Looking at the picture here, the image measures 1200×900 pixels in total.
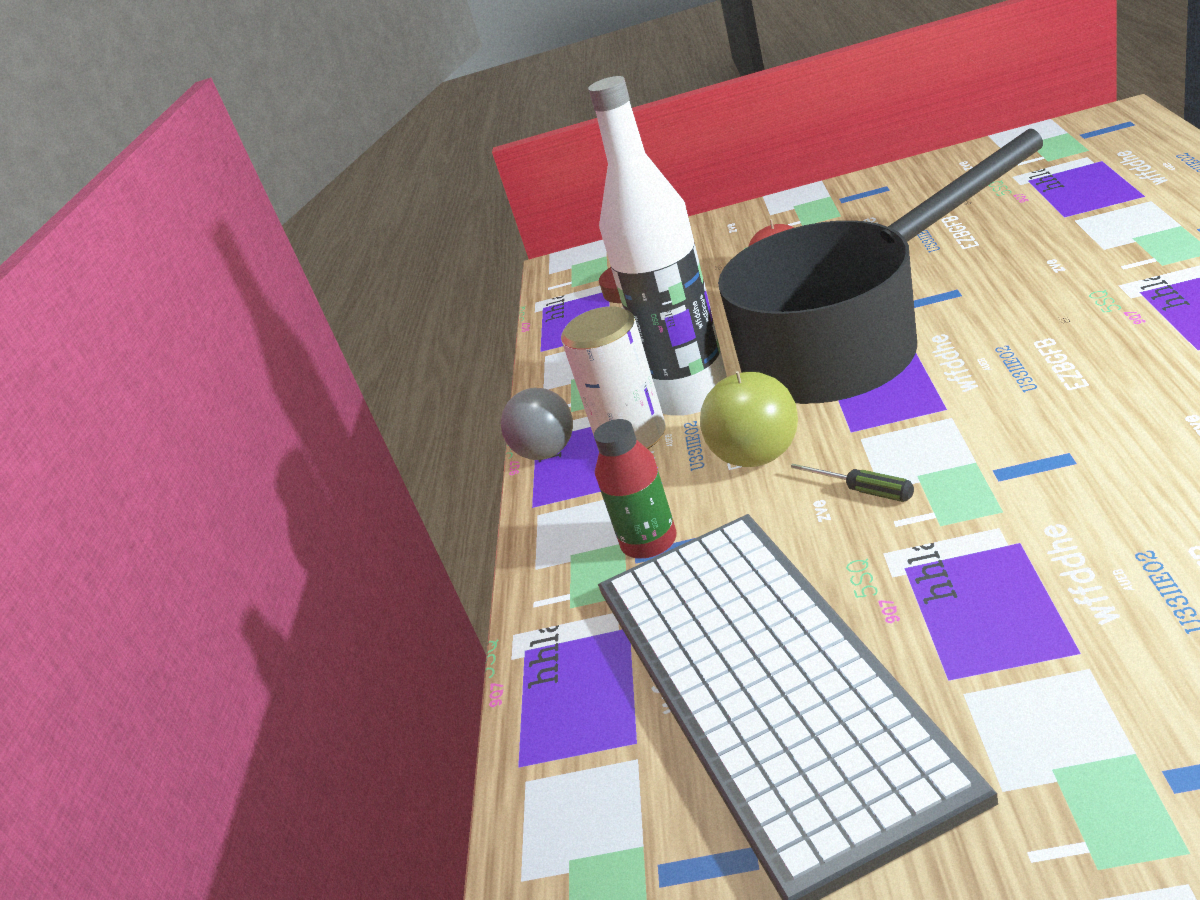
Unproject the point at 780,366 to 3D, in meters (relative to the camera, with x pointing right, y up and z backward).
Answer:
(0.159, 0.073, -0.931)

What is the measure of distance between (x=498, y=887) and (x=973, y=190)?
0.726 meters

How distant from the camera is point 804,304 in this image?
106.1 cm

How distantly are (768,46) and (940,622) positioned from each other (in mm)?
3953

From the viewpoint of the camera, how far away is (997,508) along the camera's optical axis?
77.2cm

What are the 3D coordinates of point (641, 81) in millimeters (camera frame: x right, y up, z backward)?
(169, 1503, -4318)

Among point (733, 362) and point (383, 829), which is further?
point (383, 829)

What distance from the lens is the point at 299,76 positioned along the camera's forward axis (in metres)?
4.215

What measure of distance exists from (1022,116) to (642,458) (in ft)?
2.993

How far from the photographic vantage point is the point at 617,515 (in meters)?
0.815

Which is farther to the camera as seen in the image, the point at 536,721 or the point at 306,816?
the point at 306,816

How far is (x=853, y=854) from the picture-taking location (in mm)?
568

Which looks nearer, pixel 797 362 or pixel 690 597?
pixel 690 597

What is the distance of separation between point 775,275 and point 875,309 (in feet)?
0.545

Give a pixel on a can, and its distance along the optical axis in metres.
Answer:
(613, 372), 0.901 metres

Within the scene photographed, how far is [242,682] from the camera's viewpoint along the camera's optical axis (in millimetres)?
998

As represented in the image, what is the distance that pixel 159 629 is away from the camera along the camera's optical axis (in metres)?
0.887

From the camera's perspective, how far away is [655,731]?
2.268ft

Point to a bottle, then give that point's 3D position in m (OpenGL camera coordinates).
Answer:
(655, 260), at (0.047, 0.160, -0.895)
